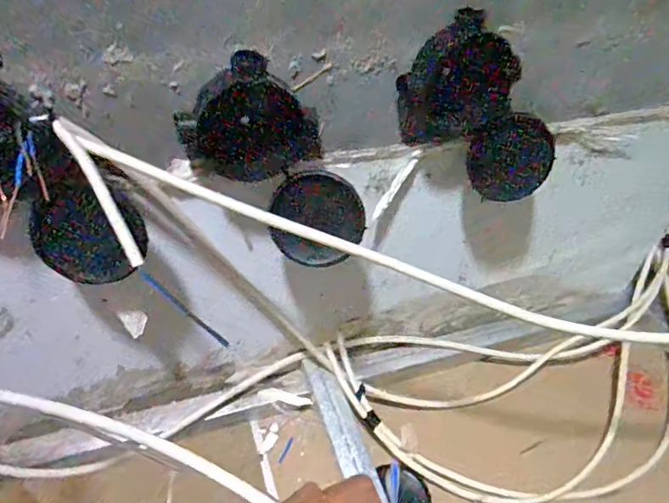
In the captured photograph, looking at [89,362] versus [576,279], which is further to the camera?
[576,279]

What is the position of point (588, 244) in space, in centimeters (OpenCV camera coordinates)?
(35.4, -1.0, 68.4)

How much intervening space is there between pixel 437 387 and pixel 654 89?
0.447 m

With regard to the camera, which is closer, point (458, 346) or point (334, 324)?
point (334, 324)

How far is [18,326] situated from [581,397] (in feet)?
2.167

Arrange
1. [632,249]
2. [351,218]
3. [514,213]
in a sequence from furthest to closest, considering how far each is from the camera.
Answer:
1. [632,249]
2. [514,213]
3. [351,218]

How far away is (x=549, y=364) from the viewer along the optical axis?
26.64 inches

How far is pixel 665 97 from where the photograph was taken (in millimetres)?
527

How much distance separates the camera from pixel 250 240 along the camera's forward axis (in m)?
0.482

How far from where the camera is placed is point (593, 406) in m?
0.639

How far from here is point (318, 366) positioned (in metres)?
0.607

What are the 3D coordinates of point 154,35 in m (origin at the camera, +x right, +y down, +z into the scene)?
(-0.123, -0.148, 0.337)

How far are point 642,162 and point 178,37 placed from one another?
546 millimetres

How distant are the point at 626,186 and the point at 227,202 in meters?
0.507

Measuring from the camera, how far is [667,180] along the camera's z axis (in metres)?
0.636

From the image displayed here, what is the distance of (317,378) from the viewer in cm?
60.5

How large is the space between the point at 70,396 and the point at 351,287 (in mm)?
331

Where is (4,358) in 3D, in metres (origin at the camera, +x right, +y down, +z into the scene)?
(-0.314, 0.102, 0.467)

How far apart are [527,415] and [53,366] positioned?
22.60 inches

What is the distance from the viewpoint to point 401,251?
56.7 cm

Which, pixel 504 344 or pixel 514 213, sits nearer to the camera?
pixel 514 213

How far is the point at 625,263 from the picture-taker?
745mm

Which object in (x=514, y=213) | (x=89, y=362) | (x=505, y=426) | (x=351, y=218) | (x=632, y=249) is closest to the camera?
(x=351, y=218)
